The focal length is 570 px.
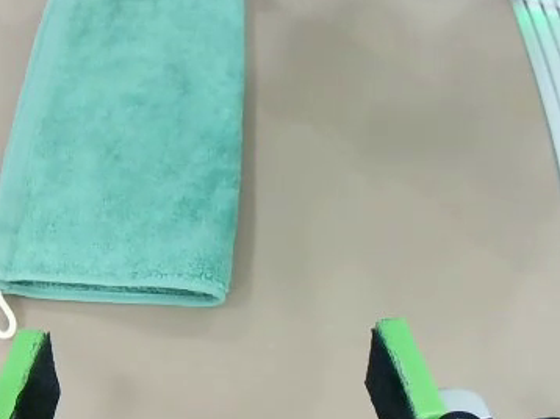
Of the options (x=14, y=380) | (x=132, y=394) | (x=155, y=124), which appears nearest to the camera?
(x=14, y=380)

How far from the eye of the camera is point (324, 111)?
17.21 inches

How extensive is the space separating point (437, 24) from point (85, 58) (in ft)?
1.034

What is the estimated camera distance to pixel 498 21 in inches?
19.96

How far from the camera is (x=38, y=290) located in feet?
1.154

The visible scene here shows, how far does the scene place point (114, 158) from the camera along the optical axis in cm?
39.9

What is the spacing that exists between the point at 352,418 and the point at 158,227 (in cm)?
18.1

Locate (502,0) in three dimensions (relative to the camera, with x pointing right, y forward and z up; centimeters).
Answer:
(23.1, 52.2, 20.7)

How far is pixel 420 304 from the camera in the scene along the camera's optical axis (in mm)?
380

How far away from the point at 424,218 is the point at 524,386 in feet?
0.469

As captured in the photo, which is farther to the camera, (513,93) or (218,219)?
(513,93)

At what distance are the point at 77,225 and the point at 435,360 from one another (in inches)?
10.26

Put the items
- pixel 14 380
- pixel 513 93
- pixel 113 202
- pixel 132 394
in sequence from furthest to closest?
pixel 513 93 → pixel 113 202 → pixel 132 394 → pixel 14 380

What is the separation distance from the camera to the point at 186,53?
1.462 feet

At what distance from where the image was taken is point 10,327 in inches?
13.34

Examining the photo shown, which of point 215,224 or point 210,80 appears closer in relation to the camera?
point 215,224

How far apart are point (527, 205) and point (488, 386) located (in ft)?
0.482

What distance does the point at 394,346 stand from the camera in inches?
4.86

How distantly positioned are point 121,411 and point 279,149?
216 millimetres

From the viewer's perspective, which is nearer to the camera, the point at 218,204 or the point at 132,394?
the point at 132,394

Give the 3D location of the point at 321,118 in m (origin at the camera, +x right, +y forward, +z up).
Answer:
(0.033, 0.434, 0.070)

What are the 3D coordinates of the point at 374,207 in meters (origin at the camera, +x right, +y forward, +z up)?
(0.068, 0.407, 0.001)

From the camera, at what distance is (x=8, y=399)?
3.86 inches
